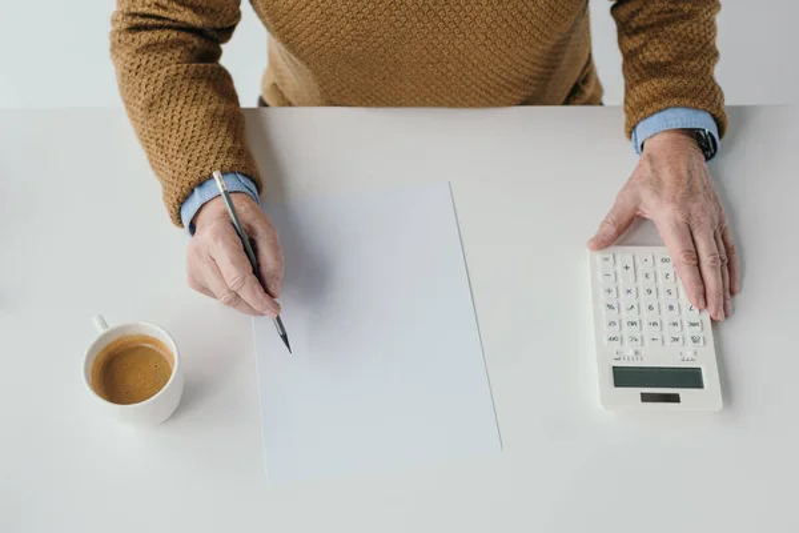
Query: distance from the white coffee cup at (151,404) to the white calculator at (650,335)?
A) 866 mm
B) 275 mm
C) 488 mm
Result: C) 488 mm
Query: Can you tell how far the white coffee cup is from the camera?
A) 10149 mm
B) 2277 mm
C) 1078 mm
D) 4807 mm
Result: C) 1078 mm
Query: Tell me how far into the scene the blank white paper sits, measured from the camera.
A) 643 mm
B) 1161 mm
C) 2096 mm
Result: B) 1161 mm
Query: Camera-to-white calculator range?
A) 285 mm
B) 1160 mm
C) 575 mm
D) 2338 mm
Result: B) 1160 mm
